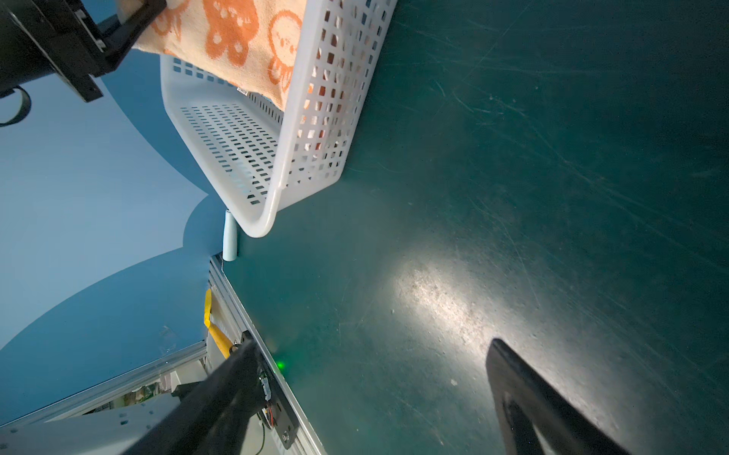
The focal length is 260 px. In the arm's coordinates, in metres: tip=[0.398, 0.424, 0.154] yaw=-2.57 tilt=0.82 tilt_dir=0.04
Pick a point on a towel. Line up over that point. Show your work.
Towel: at (236, 38)
Spot straight below the gripper: (484, 270)
Error right in the picture ≈ -0.210 m
Error up in the picture ≈ 0.196 m
Picture right, in the arm's axes = (cos(yaw), sin(yaw)) = (cos(-2.57), sin(-2.57)) = (-0.841, -0.541)
Picture up, in the arm's axes = (-sin(yaw), cos(yaw)) = (0.541, -0.841)
Move = error right · picture right + error up · picture up = -0.210 · (-0.841, -0.541) + 0.196 · (0.541, -0.841) = (0.283, -0.051) m
Goal = tip + move = (0.398, 0.424) + (0.283, -0.051) = (0.681, 0.373) m
Distance to move = √(0.283² + (-0.051)²) = 0.288 m
Lined up to begin with (within 0.02 m)? 0.288 ≥ 0.02, so no
